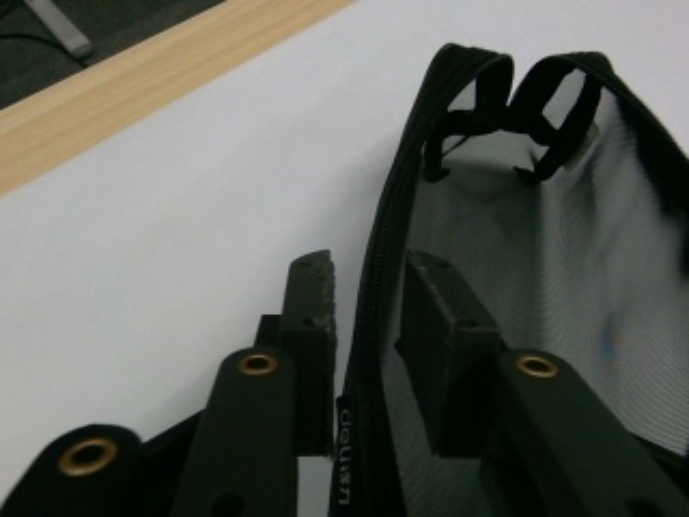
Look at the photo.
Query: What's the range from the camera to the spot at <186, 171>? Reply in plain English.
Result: That's 8.9 in.
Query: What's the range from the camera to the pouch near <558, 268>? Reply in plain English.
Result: That's 7.7 in.
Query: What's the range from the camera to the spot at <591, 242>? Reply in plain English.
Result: That's 7.9 in.
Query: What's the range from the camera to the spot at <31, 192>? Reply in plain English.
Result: That's 8.6 in.
